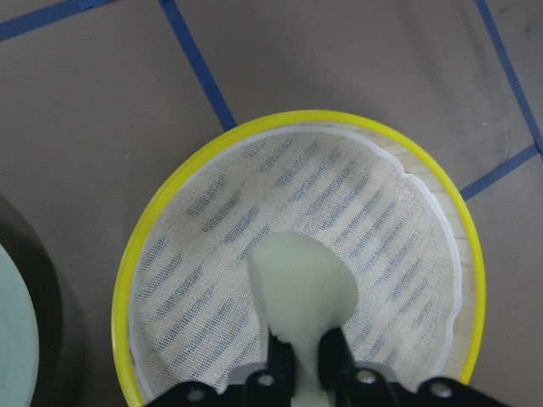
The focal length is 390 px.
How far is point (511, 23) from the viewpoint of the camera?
33.3 centimetres

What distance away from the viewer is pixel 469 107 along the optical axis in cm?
32.0

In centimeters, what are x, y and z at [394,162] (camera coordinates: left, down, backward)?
(-8.5, -2.9, -27.3)

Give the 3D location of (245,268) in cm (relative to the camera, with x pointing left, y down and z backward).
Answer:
(1.7, 4.2, -25.5)

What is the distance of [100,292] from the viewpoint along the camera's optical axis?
0.795 ft

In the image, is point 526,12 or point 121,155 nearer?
point 121,155

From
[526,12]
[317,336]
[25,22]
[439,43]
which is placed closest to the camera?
[317,336]

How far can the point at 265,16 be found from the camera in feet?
0.895

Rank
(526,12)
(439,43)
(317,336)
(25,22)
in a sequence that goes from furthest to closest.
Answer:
(526,12) → (439,43) → (25,22) → (317,336)

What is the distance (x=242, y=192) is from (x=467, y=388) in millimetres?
173

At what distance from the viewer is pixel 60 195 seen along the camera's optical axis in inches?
9.32

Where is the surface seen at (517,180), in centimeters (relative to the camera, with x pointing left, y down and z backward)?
(-20.9, -1.9, -33.3)

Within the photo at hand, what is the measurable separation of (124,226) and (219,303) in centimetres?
7.7

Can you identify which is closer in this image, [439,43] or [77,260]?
[77,260]

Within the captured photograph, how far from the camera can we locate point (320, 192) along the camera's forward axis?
267 mm

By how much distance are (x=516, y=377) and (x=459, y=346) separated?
0.093m

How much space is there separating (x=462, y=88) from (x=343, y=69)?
0.106 metres

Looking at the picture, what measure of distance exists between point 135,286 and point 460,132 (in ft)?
0.884

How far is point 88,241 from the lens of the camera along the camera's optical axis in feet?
0.790

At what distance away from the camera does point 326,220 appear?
0.884ft

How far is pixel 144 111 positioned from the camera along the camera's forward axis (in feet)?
0.822

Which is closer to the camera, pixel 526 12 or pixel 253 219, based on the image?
pixel 253 219

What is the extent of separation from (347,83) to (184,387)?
24.2 centimetres
